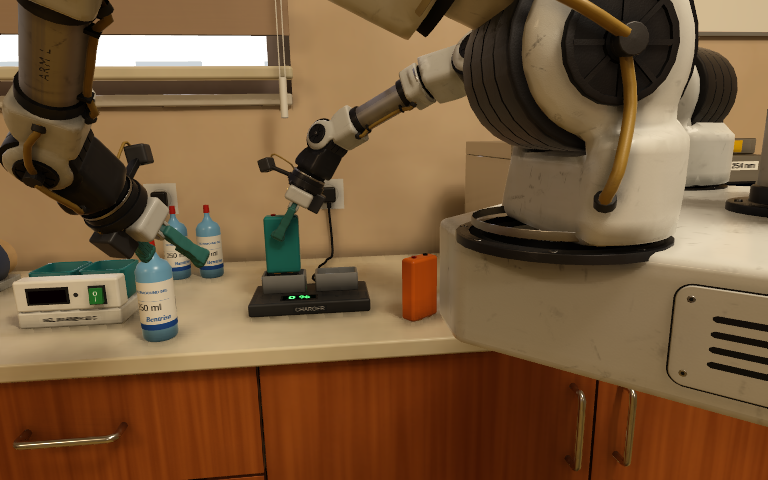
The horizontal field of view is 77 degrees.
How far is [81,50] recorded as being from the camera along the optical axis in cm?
37.1

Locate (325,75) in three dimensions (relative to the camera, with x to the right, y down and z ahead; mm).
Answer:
(-145, -409, 1206)

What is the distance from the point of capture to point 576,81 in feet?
0.774

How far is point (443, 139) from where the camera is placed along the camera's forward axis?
1271mm

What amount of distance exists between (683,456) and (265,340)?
2.571 feet

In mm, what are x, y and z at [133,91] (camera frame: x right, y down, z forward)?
(-644, -382, 1247)

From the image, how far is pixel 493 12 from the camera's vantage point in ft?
0.881

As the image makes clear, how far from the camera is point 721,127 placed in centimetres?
53.9

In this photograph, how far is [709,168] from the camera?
1.689 ft

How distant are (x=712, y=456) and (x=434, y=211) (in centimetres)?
78.6

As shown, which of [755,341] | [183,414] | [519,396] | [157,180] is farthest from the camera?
[157,180]

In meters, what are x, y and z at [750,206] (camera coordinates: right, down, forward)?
(0.273, -0.025, 0.362)

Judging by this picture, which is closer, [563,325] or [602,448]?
[563,325]

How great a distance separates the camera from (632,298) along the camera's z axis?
0.261 m

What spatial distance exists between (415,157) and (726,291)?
1.070m

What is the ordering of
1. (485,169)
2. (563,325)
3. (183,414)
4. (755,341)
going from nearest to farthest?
(755,341) < (563,325) < (183,414) < (485,169)

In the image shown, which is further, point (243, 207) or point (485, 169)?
point (243, 207)

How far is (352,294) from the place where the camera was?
2.992 feet

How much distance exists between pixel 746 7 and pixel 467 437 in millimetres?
1325

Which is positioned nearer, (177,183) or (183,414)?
(183,414)

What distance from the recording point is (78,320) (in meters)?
0.839

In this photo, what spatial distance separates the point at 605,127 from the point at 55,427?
0.867 meters

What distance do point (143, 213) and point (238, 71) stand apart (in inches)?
27.17
